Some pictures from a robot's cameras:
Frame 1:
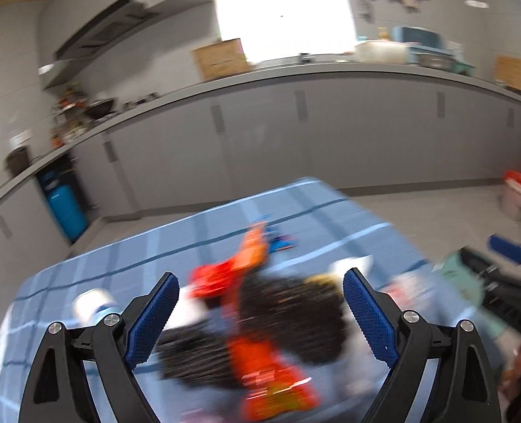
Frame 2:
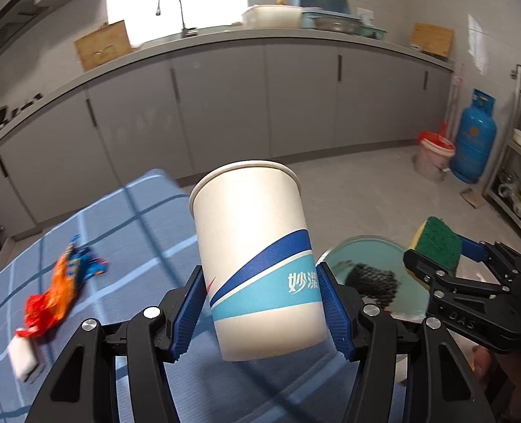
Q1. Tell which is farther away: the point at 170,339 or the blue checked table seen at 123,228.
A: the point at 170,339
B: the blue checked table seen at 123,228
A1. B

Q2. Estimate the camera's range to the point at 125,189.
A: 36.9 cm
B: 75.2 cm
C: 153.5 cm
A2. A

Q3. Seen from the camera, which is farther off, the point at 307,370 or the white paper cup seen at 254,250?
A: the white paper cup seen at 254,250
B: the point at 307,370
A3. B

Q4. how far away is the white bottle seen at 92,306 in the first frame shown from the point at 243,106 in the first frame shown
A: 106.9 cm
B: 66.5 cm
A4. A

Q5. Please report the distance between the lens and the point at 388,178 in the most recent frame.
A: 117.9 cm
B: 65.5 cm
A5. A

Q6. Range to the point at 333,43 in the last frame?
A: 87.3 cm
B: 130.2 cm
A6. A

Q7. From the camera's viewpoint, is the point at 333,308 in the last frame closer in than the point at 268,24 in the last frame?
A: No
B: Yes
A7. B

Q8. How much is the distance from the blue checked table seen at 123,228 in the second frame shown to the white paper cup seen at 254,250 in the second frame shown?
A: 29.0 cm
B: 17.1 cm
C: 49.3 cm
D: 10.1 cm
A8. A

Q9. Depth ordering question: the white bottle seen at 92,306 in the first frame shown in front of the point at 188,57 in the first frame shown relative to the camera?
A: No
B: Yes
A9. B

